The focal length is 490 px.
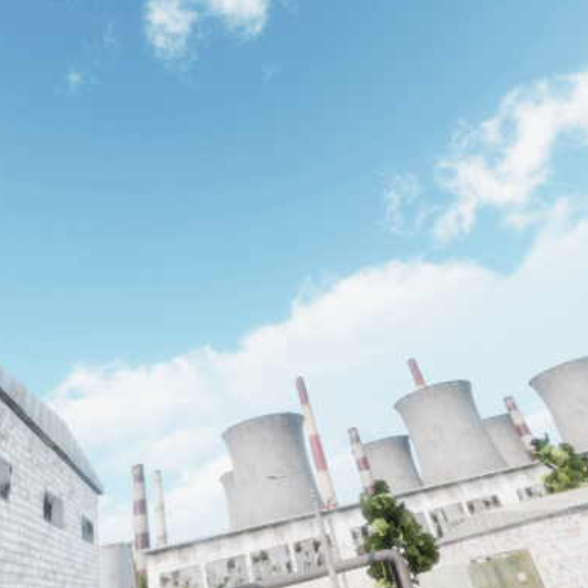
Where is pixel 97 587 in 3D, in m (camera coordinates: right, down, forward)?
(-9.98, 14.43, 25.49)

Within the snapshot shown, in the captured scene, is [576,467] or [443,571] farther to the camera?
[576,467]

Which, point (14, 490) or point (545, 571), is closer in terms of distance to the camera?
point (14, 490)

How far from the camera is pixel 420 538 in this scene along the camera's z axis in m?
33.8

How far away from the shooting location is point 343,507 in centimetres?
5103

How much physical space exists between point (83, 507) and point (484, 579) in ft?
59.0

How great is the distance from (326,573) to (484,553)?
374 inches

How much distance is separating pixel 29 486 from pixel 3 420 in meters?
3.20

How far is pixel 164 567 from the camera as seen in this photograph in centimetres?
4619

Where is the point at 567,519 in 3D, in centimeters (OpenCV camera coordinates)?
(984, 807, 1966)

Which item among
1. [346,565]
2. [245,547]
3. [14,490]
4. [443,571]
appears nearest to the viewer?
[14,490]

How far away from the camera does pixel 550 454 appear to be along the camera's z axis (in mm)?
38974

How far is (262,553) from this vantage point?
61.8m

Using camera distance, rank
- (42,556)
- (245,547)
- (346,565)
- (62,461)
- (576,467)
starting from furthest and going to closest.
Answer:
(245,547) → (576,467) → (346,565) → (62,461) → (42,556)

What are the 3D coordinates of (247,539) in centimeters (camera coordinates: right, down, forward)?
(-471, 2259, 4833)

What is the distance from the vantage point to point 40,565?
17.0 metres

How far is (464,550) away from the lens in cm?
2751

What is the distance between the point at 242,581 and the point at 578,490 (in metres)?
49.3

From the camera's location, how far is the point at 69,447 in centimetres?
2122

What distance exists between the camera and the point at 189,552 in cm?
4708

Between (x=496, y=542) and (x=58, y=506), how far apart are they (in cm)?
1941

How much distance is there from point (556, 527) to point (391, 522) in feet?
49.5

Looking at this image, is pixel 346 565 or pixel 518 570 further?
pixel 346 565
